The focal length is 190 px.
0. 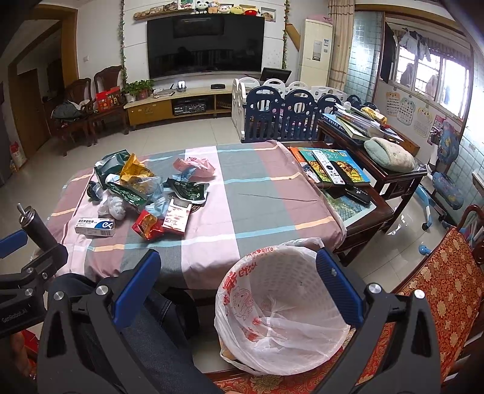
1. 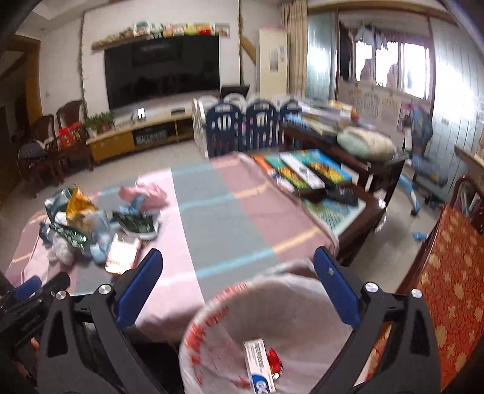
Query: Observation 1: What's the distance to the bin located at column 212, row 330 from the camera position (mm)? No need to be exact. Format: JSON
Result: {"result_mm": 240}
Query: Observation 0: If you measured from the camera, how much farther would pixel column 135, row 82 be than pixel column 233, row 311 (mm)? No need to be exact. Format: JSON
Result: {"result_mm": 1485}
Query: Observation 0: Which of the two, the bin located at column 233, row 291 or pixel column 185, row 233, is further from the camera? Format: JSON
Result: {"result": "pixel column 185, row 233"}
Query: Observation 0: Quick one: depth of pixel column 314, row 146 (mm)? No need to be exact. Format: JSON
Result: {"result_mm": 845}
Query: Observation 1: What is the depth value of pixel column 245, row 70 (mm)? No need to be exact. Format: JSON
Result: {"result_mm": 2515}
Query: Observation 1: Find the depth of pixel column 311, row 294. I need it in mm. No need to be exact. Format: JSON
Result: {"result_mm": 264}
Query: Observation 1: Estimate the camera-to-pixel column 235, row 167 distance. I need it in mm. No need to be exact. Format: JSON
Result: {"result_mm": 652}
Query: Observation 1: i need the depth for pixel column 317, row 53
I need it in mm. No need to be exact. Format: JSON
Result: {"result_mm": 2089}
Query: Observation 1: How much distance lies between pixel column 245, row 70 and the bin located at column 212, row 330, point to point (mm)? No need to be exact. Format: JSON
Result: {"result_mm": 3198}
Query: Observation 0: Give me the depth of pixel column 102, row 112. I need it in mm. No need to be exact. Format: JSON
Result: {"result_mm": 1762}
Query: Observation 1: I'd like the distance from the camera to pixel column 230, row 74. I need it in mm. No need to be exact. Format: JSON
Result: {"result_mm": 2430}
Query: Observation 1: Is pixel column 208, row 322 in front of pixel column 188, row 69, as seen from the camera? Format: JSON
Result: {"result": true}
